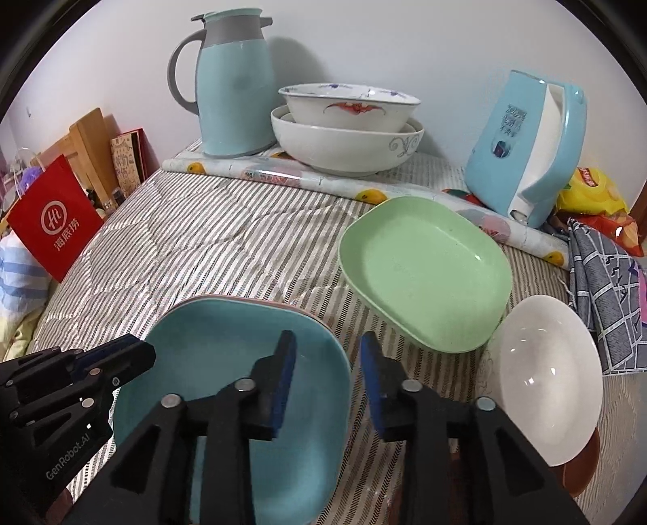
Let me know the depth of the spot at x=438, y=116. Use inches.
12.3 inches.
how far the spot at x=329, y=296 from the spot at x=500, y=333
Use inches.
5.1 inches.
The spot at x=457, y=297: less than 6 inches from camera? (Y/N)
N.
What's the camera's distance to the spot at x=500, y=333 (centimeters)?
12.0 centimeters.
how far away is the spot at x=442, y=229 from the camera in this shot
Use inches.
9.0 inches.
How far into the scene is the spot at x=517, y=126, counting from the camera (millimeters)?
184 millimeters.
